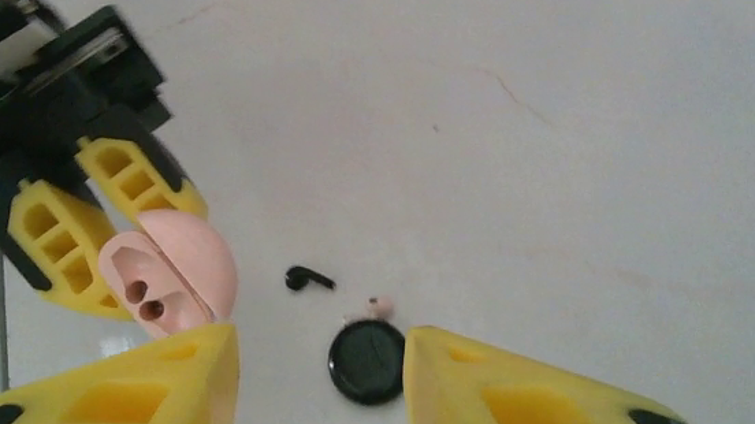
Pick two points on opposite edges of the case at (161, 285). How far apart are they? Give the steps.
Physical size ≈ 4.1 cm
Edges: (130, 313), (219, 237)
Size in pixels = √((219 - 130)² + (313 - 237)²) = 117 px
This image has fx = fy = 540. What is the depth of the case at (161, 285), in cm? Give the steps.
Depth = focal length · physical size / size in pixels = 540 · 4.1 / 117 = 18.9 cm
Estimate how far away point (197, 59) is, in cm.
49.7
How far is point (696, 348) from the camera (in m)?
0.300
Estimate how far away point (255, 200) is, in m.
0.402
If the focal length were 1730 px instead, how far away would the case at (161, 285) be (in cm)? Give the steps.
Depth = focal length · physical size / size in pixels = 1730 · 4.1 / 117 = 60.6 cm
